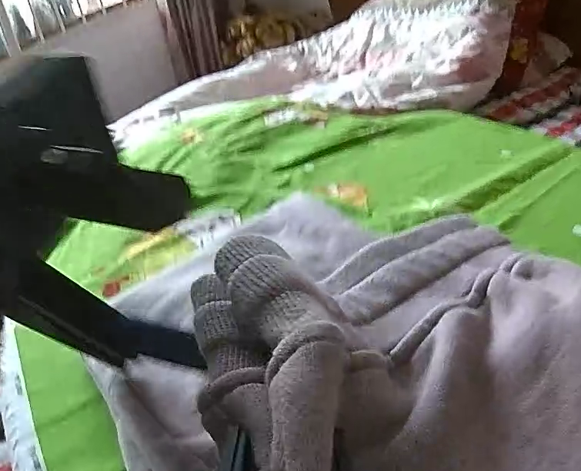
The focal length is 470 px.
1. As seen in the photo, which lies farther from the camera: the surface at (399, 294) or the pants located at (546, 371)?
The surface at (399, 294)
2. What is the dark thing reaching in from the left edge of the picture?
A gripper with black jaws
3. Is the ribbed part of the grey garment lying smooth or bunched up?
The ribbed part is bunched up.
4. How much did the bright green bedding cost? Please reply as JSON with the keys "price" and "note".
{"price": null, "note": "The photo doesn't show what the green bedding cost, so I can't tell."}
5. How far does the surface at (305, 81) lie from the point of view of this shot?
147.0 centimetres
